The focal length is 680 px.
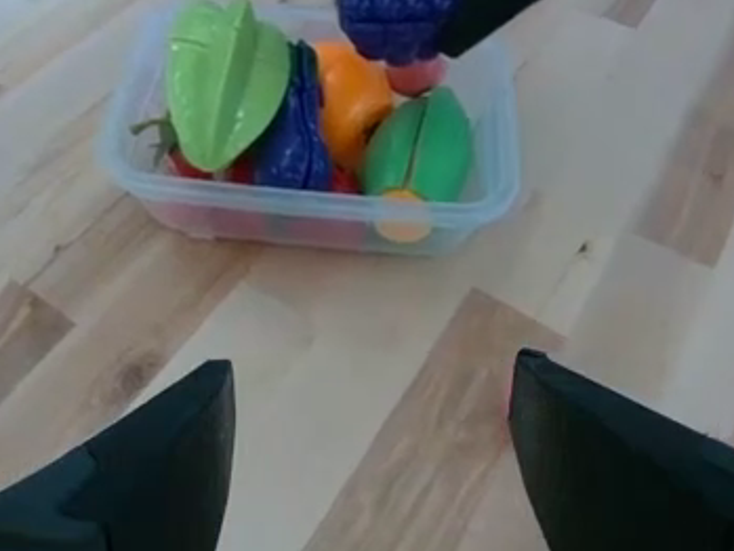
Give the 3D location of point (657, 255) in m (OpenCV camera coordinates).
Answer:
(0.137, -0.010, 0.337)

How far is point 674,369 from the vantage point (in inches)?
11.96

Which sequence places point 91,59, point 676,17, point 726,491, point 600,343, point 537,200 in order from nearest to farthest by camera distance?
point 726,491 → point 600,343 → point 537,200 → point 91,59 → point 676,17

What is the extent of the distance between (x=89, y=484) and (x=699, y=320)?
0.310 metres

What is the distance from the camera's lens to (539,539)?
0.846 feet

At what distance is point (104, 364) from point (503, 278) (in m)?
0.181

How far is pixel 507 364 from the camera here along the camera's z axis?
11.67 inches

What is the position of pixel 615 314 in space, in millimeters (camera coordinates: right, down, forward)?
(110, 17, 316)

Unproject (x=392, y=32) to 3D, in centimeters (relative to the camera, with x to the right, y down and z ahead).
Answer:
(0.9, -9.1, 25.7)

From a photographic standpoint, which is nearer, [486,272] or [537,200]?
[486,272]

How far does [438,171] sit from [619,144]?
0.138 m

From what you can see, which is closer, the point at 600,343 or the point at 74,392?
the point at 74,392

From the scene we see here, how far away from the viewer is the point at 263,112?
26.4cm

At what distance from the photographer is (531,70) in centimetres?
40.1

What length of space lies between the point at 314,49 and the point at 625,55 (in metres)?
0.203

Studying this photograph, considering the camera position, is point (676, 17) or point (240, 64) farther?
point (676, 17)

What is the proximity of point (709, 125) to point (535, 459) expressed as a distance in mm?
352

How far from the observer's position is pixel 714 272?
13.19 inches

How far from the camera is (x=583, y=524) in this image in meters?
0.085

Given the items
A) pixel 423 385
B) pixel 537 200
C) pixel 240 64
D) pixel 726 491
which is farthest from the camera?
pixel 537 200

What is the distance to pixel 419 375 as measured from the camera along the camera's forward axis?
11.39 inches

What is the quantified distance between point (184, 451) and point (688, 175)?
0.353 metres

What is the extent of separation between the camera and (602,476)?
0.080m
